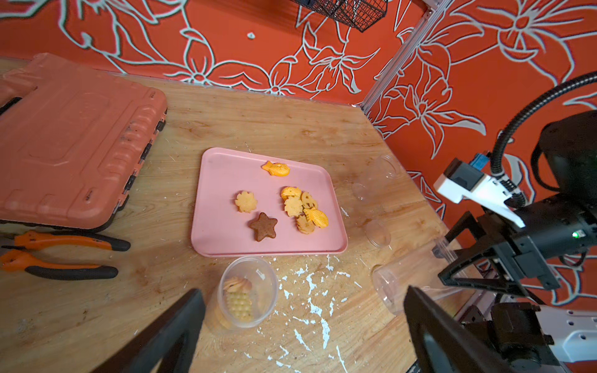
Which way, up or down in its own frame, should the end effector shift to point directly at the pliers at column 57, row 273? down
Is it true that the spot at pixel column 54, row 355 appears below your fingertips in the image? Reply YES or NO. YES
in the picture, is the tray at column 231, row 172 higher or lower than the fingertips higher
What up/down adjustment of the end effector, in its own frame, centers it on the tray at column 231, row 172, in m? down by 0.097m
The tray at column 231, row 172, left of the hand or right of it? left
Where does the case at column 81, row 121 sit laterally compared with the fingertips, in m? left by 0.328m
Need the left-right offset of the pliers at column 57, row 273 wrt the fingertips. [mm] left by 283mm
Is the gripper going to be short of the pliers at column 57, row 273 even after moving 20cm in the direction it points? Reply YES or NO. NO
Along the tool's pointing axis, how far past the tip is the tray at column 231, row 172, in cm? about 33.7cm
